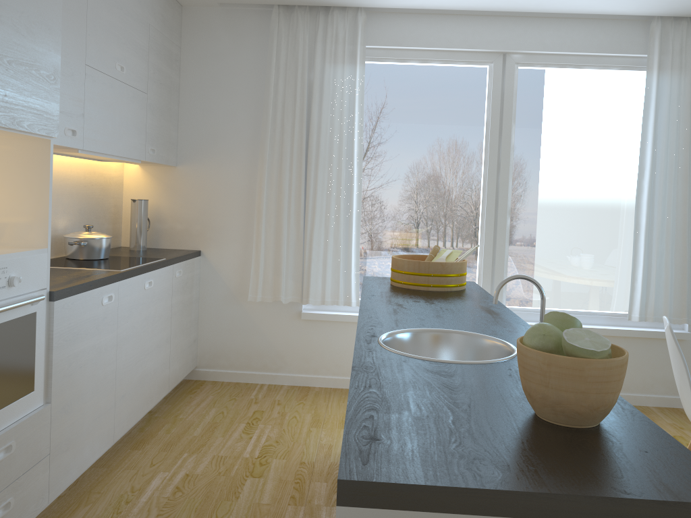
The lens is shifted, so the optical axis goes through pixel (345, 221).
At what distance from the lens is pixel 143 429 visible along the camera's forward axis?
342 centimetres

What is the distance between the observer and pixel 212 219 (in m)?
4.33

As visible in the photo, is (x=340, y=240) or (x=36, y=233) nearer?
(x=36, y=233)

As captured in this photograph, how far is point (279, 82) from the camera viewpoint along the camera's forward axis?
422 cm

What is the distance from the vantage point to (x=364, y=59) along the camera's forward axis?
4.22 meters

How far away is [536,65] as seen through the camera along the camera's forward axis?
14.0 ft

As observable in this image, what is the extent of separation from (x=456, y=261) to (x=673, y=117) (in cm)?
220

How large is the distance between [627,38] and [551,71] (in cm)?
54

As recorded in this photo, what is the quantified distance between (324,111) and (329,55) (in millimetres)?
395

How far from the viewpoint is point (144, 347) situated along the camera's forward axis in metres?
3.33

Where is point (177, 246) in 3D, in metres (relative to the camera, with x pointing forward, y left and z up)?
(4.35, 1.22, -0.18)

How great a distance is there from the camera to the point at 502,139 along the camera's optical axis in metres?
4.28

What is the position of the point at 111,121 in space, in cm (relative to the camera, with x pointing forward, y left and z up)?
(324, 127, 54)

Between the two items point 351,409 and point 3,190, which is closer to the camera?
point 351,409

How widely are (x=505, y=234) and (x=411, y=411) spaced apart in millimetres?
3303

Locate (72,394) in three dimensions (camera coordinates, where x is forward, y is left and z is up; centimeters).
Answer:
(253, 116, -73)

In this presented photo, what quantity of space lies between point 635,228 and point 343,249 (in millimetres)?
2049

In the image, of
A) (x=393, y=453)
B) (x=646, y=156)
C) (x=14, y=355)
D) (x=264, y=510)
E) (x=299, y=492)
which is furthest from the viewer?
(x=646, y=156)

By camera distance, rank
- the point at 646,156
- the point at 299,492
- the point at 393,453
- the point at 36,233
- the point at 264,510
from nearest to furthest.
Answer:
the point at 393,453, the point at 36,233, the point at 264,510, the point at 299,492, the point at 646,156

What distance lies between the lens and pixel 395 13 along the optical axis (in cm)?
423

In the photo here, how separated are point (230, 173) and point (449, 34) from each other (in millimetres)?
1847

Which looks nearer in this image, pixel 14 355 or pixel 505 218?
pixel 14 355

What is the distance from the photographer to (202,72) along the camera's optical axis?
14.1 ft
